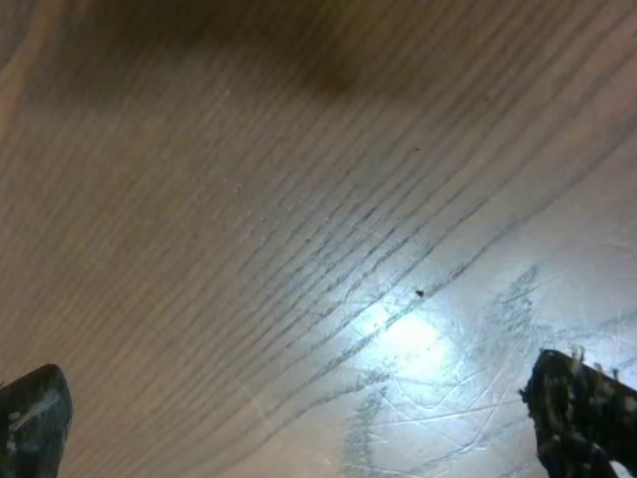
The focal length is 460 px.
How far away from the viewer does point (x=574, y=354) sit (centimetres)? 18.3cm
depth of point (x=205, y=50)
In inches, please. 6.2in
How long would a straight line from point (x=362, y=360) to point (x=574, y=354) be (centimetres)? 8.1cm
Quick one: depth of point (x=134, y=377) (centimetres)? 20.2cm
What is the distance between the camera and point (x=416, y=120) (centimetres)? 16.1cm
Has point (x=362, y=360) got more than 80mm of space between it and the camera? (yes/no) Yes
